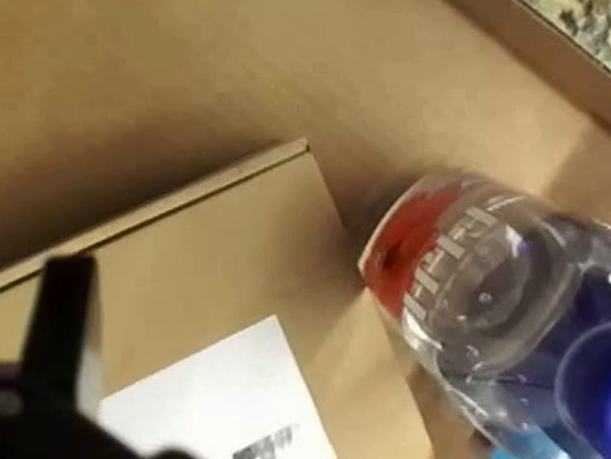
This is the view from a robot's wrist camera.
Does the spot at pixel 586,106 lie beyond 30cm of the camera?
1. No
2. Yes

2. Yes

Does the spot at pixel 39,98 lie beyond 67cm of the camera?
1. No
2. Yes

1. No

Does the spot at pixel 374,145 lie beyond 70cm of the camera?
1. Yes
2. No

2. No

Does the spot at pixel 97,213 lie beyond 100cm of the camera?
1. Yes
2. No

2. No

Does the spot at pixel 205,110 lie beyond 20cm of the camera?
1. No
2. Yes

2. Yes

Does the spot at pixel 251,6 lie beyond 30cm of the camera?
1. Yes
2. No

1. Yes

